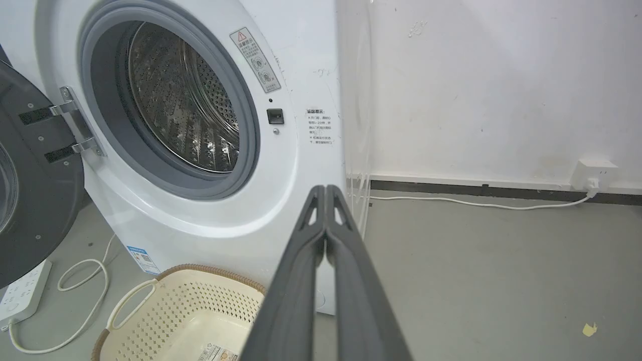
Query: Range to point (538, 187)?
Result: 787 mm
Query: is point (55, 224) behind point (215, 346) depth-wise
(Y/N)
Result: N
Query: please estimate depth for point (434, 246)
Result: 717 mm
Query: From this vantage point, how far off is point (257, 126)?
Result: 370 mm
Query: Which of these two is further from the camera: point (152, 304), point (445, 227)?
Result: point (445, 227)
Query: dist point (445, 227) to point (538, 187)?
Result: 348 mm
